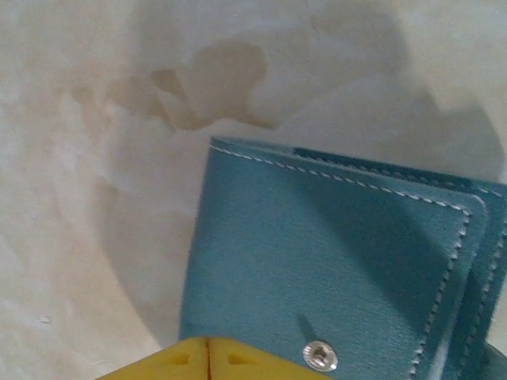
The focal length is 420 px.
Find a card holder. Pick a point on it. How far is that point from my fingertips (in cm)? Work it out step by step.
Where the fingertips would meet: pixel (206, 359), depth ≈ 9.3 cm
Card holder: pixel (372, 259), depth ≈ 10.5 cm
Ahead = object depth - fingertip depth = 10.5 - 9.3 = 1.2 cm
Right of the fingertips ≈ 4.2 cm
Down from the fingertips ≈ -2.0 cm
Total distance = sqrt(ahead^2 + right^2 + down^2) = sqrt(1.2^2 + 4.2^2 + (-2.0)^2) = 4.8 cm
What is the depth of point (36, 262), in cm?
18.5
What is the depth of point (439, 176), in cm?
10.8
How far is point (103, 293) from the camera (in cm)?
17.0
